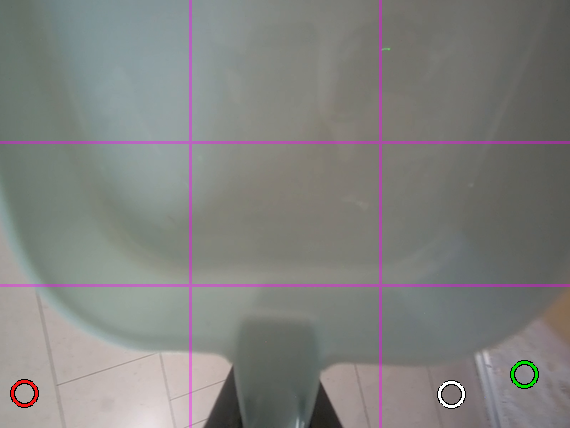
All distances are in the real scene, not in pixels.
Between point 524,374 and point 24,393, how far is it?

Just about 61 centimetres.

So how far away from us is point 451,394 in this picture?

39 centimetres, roughly.

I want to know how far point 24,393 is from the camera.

About 26 centimetres from the camera.

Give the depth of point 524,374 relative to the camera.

It's about 30 centimetres away.

